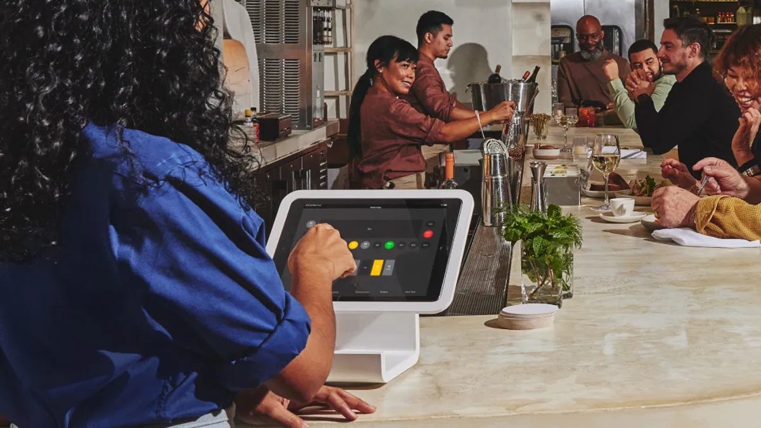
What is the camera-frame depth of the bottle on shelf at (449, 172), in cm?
282.8
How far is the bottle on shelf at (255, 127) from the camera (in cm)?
459.8
